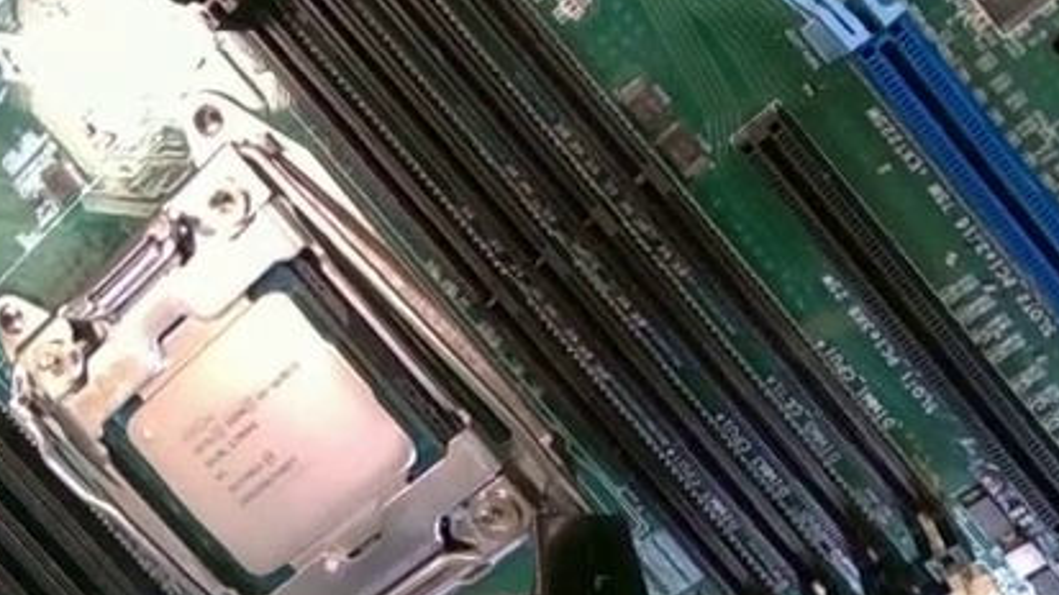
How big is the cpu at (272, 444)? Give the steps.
Real size: about 3.9 cm
Edge pixels: (196, 354), (342, 527)
Size in the image = sqrt((342 - 196)^2 + (527 - 354)^2) = 226 px
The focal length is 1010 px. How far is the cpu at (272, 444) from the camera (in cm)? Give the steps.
Distance from the camera = focal length * real size / size in the image = 1010 * 3.9 / 226 = 17.4 cm
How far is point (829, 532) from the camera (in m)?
0.163
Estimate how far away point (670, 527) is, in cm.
16.7
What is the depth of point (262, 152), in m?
0.165
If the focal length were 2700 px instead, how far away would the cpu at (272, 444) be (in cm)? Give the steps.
Distance from the camera = focal length * real size / size in the image = 2700 * 3.9 / 226 = 46.6 cm
